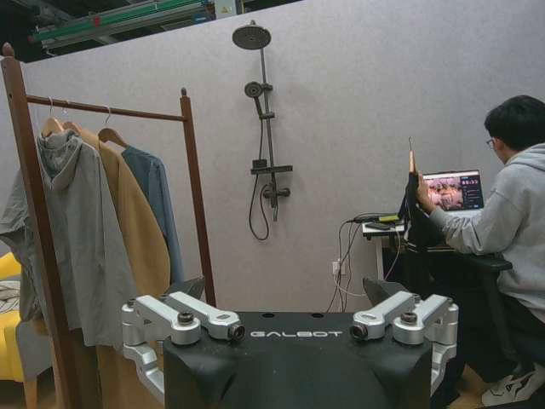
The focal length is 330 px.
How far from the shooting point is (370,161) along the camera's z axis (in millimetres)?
2184

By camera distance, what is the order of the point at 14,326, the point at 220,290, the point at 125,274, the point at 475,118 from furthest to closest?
the point at 220,290
the point at 475,118
the point at 14,326
the point at 125,274

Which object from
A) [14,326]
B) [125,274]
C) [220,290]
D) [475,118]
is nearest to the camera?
[125,274]

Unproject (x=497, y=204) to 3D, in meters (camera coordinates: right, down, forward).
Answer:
(0.764, -0.008, 1.109)

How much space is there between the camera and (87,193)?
1035 millimetres

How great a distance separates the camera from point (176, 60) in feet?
7.998

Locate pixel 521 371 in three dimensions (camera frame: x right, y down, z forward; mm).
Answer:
(1030, 673, 1356)

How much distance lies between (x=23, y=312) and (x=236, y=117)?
1.683 metres

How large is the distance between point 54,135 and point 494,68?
225.8 cm

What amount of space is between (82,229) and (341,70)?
5.923 ft

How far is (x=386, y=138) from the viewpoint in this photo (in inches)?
84.25

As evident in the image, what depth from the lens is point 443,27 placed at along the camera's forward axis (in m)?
1.980

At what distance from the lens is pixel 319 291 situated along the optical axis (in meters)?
2.382

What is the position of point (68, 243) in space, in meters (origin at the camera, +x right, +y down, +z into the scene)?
(-0.658, 0.121, 1.088)

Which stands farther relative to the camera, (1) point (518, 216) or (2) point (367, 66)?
(2) point (367, 66)

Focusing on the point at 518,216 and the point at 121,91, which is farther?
the point at 121,91

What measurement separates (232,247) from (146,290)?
1443 mm

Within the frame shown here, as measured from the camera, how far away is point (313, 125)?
88.47 inches

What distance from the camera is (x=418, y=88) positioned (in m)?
2.054

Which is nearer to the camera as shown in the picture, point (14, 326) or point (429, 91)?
point (14, 326)

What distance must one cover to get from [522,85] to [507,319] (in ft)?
4.757

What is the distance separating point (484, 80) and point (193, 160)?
1.754 m

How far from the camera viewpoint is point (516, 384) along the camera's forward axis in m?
1.356
